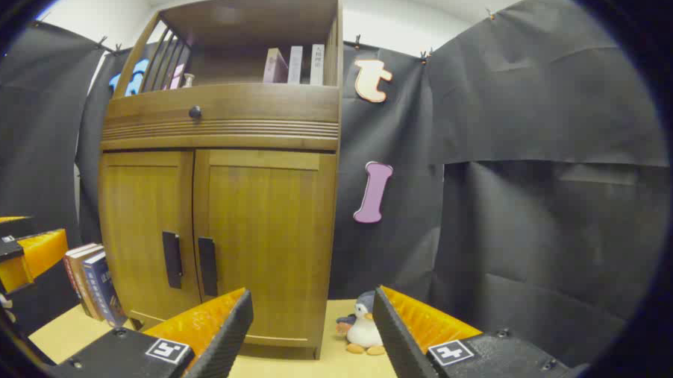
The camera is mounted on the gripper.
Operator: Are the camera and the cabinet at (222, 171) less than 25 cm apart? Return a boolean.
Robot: False
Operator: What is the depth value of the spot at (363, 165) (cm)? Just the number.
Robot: 109.8
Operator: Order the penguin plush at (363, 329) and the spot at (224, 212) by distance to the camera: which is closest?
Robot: spot at (224, 212)
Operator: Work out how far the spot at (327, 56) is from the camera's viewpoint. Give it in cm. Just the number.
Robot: 60.4
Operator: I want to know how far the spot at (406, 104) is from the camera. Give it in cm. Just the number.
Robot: 109.3
